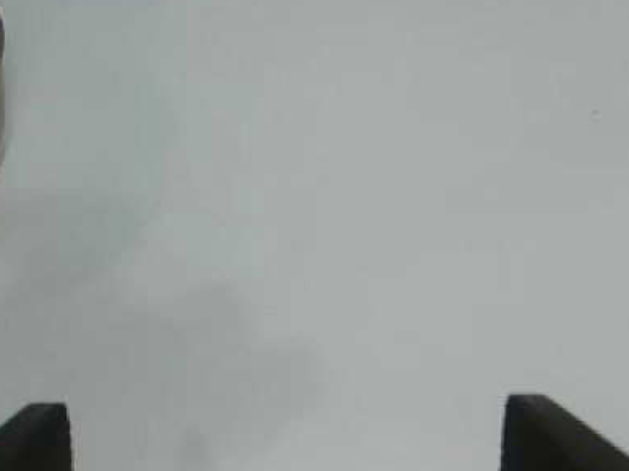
### Distance of the spot at (183, 463) from the lens (mm)? Just the number.
331

### Need depth of the spot at (457, 347) from the camera. Use mm. Just the number.
378

### How much distance separates the camera from the spot at (419, 444) (mm)? Just the number.
343

